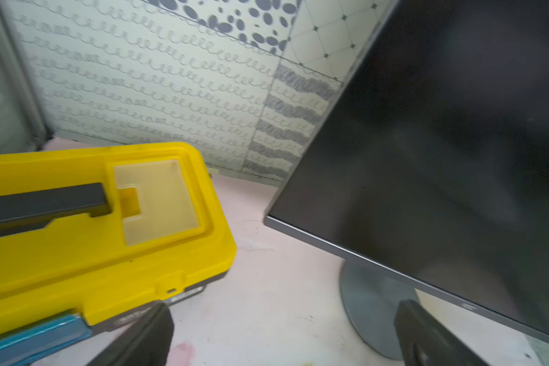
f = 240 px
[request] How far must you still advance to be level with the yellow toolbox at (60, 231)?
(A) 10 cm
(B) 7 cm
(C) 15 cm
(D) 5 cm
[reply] (A) 10 cm
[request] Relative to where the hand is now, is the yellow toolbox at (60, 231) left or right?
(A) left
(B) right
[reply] (A) left
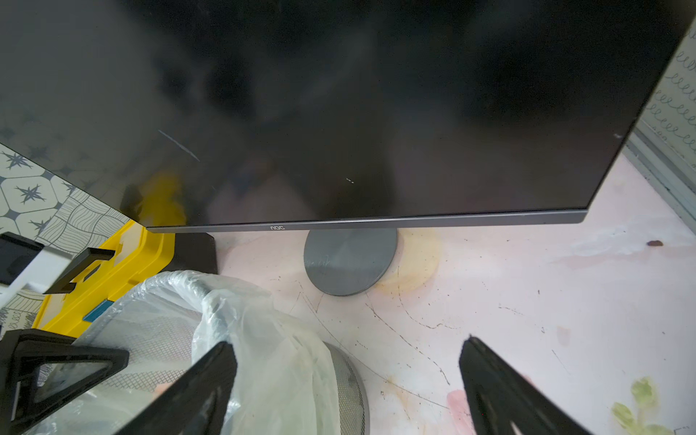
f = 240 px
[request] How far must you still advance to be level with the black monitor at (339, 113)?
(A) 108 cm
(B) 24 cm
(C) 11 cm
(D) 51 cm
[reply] (C) 11 cm
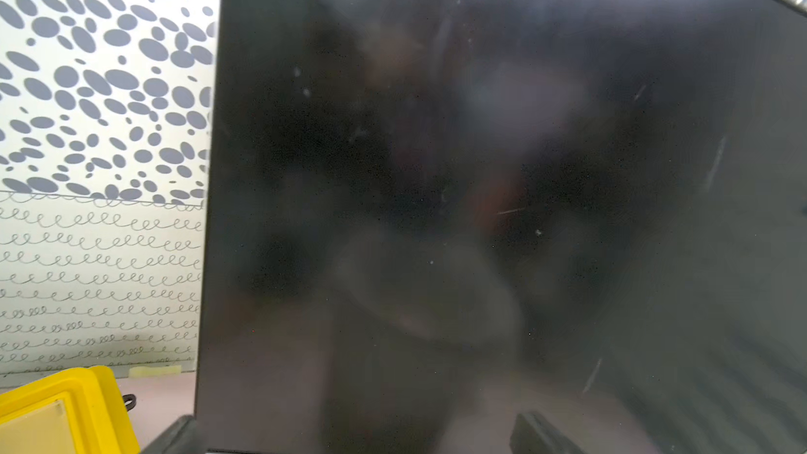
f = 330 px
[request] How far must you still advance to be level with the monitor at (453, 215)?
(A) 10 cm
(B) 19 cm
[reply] (A) 10 cm
